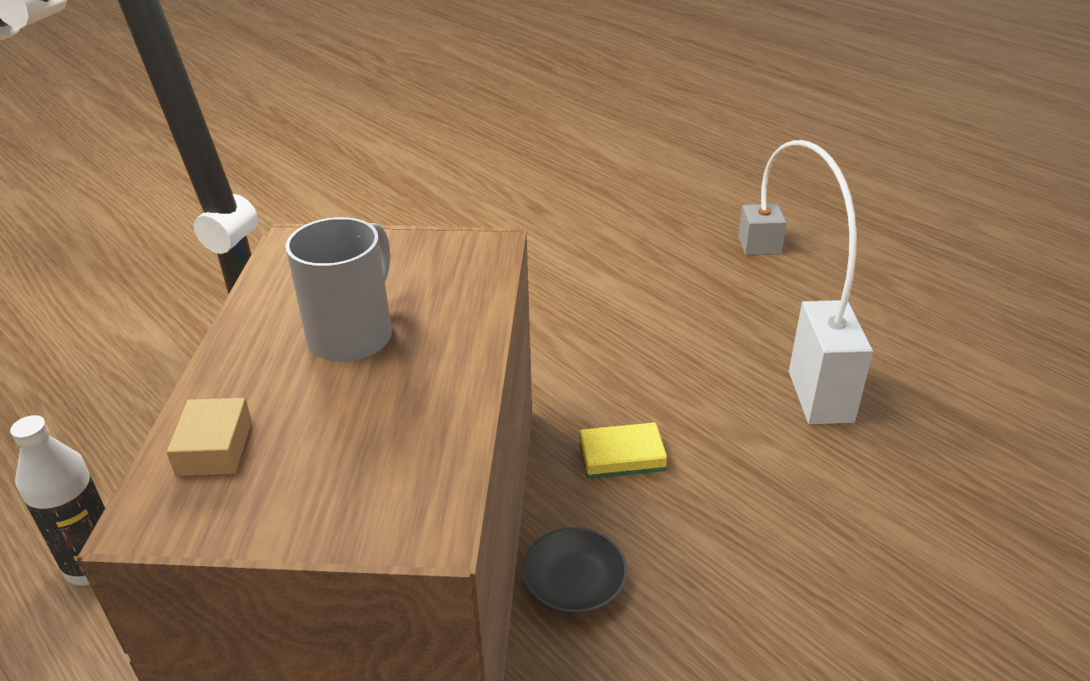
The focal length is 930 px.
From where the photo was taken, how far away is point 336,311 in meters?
0.805

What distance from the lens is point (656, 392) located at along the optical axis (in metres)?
1.212

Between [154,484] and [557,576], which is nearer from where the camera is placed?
[154,484]

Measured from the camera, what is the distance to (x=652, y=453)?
1.090m

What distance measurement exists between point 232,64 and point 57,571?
4.798 feet

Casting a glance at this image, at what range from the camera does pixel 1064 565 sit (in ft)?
3.225

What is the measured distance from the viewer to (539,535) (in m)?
1.026

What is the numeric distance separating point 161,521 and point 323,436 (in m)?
0.138

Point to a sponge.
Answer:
(622, 450)

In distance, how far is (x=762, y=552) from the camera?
1.003 m

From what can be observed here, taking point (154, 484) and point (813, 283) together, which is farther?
point (813, 283)

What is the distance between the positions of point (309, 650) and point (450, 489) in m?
0.166

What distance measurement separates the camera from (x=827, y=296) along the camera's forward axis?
1.377 metres

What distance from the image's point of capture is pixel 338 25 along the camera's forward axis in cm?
233.9

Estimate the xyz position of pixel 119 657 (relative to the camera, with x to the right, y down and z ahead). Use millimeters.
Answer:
(-419, 313, 912)

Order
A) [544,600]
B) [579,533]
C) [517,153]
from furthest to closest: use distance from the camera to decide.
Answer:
[517,153]
[579,533]
[544,600]

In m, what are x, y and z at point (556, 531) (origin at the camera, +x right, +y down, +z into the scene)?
(0.012, 0.207, 1.000)

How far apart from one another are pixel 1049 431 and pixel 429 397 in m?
0.804

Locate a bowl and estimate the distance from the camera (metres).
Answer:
[575, 569], 0.983 metres
